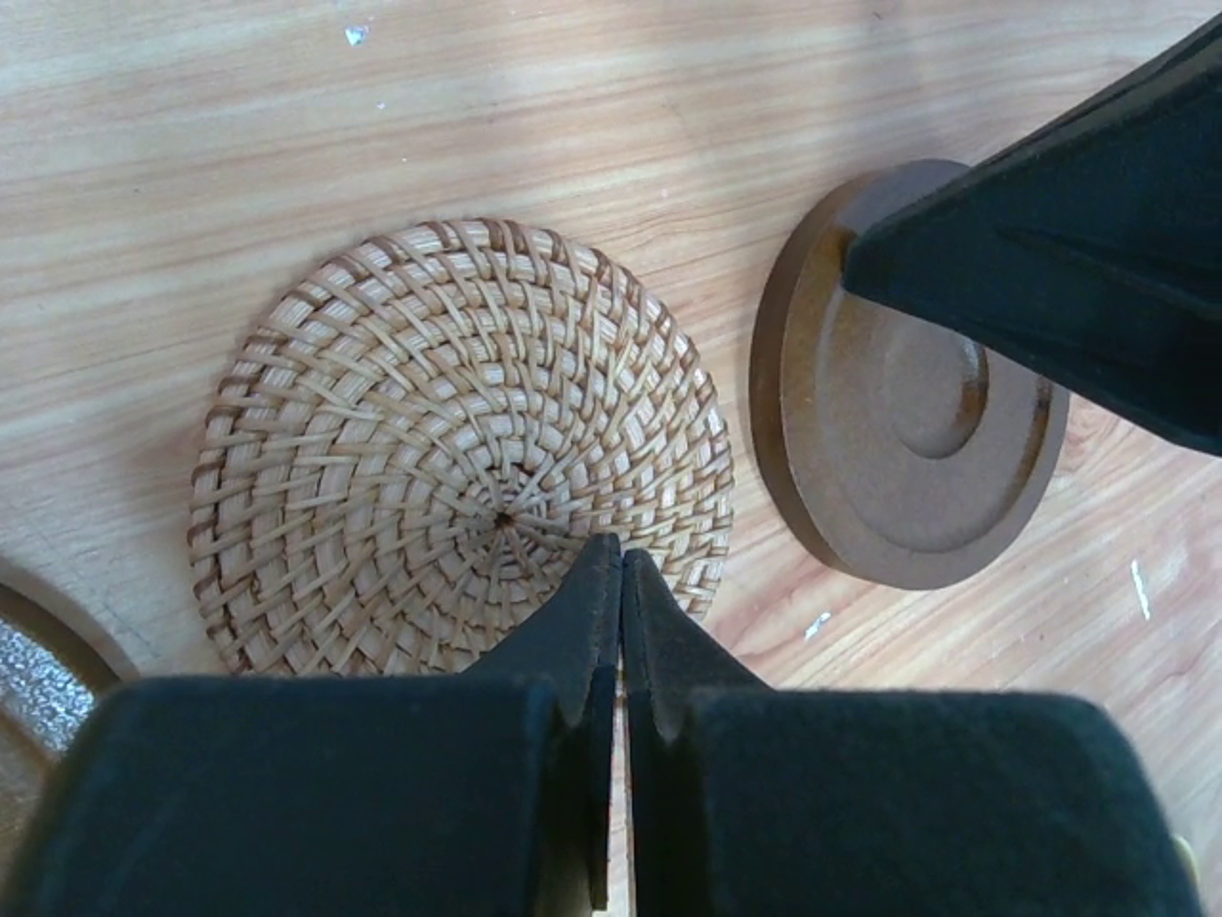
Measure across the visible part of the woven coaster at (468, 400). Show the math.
True size ~ 10.2 cm
Opposite edges: (192, 505), (711, 384)
Size in the image = sqrt((711 - 192)**2 + (505 - 384)**2) = 533 px
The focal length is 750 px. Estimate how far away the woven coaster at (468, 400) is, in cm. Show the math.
Distance from the camera = focal length * true size / size in the image = 750 * 10.2 / 533 = 14.4 cm
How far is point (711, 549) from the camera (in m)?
0.17
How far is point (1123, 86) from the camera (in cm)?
12.8
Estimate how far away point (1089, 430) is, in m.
0.24
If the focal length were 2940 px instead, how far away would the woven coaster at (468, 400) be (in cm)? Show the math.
Distance from the camera = focal length * true size / size in the image = 2940 * 10.2 / 533 = 56.3 cm
